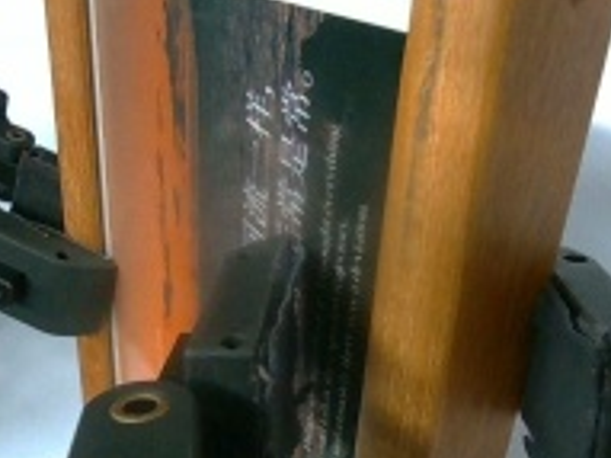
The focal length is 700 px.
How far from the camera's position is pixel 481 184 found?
2.95 inches

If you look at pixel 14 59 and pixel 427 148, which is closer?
pixel 427 148

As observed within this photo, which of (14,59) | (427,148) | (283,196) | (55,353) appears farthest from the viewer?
(14,59)

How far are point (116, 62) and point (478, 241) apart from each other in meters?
0.098

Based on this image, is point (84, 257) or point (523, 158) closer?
point (523, 158)

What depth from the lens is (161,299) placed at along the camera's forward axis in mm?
157

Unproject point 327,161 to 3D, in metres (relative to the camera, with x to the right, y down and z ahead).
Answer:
(0.003, -0.009, 0.093)

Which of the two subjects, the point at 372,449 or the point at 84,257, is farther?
the point at 84,257

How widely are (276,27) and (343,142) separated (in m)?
0.020

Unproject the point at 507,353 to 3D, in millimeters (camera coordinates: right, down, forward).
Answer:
(26, 16, 88)

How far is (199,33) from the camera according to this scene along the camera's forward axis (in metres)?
0.116

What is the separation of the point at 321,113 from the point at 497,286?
3.2 cm

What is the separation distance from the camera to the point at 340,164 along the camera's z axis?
91 millimetres

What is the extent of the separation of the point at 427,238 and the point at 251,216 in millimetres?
41

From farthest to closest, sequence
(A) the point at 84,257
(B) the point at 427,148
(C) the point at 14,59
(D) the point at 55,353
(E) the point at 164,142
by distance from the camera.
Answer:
(C) the point at 14,59 → (D) the point at 55,353 → (A) the point at 84,257 → (E) the point at 164,142 → (B) the point at 427,148

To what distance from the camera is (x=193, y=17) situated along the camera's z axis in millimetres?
117

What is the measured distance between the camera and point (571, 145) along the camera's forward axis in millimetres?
84

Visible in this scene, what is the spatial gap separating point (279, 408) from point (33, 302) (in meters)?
0.107

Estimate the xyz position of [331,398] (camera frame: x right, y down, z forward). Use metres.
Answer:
(0.004, 0.023, 0.095)

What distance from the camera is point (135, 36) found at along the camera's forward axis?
138 millimetres

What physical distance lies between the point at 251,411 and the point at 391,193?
0.029 m

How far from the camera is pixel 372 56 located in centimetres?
8.5

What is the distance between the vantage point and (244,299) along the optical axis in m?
0.083
